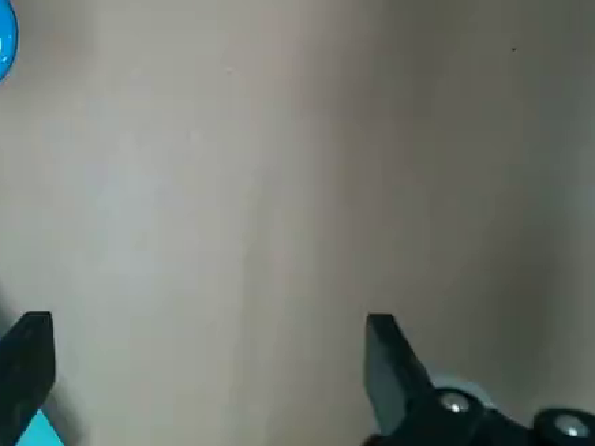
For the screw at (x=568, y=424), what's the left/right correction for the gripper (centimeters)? Right by 6.5 centimeters
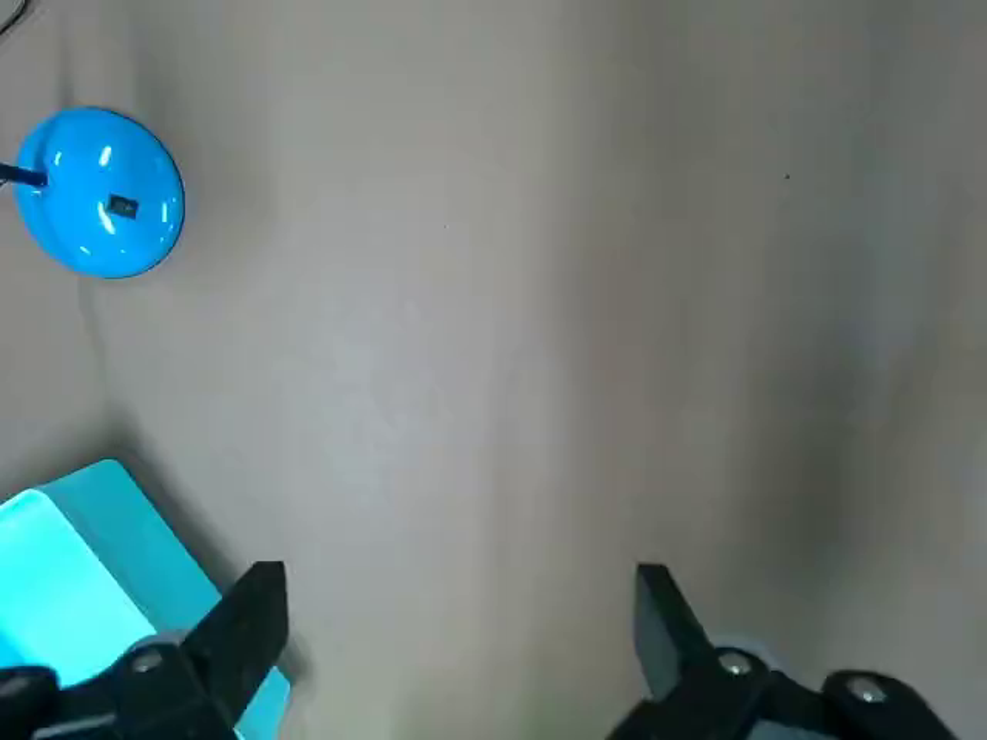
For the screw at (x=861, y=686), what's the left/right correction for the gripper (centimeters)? Right by 6.5 centimeters
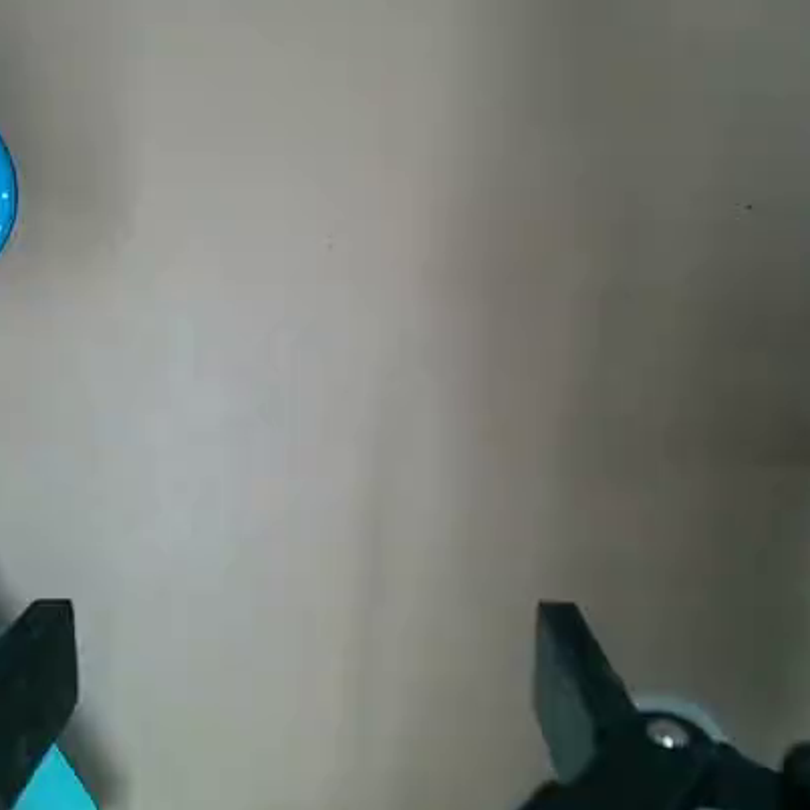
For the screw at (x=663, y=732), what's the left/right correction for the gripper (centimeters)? Right by 4.7 centimeters
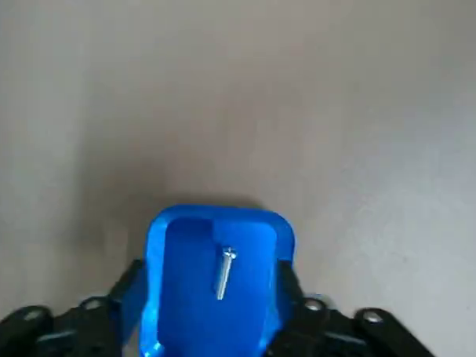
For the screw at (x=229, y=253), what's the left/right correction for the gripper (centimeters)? Right by 0.8 centimeters
